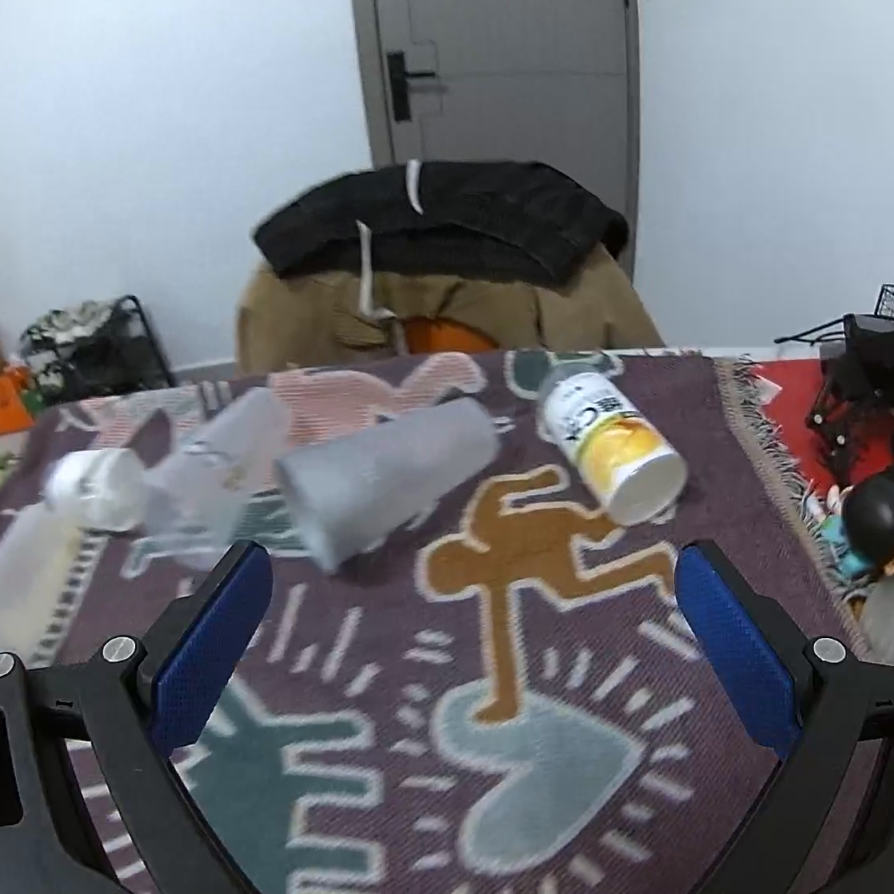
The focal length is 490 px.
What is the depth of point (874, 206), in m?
0.54
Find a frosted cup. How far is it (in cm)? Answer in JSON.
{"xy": [350, 491], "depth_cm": 28.6}
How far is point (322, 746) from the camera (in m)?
0.22
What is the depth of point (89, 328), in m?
1.42
